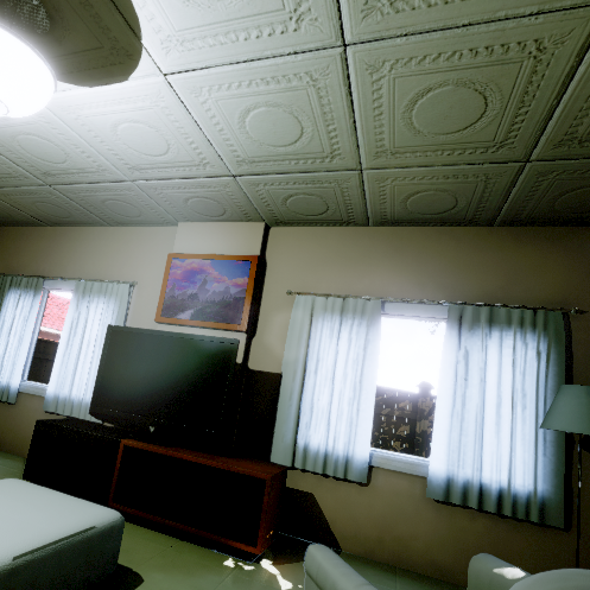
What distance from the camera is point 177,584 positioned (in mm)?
2007

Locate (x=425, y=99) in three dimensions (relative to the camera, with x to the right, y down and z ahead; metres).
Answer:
(0.67, -1.02, 2.17)

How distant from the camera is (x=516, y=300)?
3.21 meters

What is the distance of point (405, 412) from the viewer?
24.8ft

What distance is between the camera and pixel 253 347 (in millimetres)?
3620

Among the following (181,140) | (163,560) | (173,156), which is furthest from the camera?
(173,156)

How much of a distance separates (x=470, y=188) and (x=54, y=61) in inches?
109

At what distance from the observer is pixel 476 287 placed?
130 inches

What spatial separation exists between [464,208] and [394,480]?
223 centimetres

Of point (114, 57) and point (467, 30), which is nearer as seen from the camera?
point (467, 30)

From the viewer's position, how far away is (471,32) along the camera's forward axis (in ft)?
5.91

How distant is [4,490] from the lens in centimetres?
193

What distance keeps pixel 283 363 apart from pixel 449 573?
2.02 m

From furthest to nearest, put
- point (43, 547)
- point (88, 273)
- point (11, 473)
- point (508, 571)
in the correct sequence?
point (88, 273) → point (11, 473) → point (43, 547) → point (508, 571)

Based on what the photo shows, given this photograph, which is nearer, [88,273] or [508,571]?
[508,571]

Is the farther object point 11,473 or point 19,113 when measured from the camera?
point 11,473

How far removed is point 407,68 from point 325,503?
3.05 m

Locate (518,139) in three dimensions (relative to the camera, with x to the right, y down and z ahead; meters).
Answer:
(1.26, -0.88, 2.40)

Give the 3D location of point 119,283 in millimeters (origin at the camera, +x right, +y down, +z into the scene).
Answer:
(-1991, -126, 4141)

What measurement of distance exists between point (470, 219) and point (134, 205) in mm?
3136

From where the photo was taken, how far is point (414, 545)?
9.38 feet

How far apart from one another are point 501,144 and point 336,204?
4.14ft

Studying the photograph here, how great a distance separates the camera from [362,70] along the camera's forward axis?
2034 millimetres
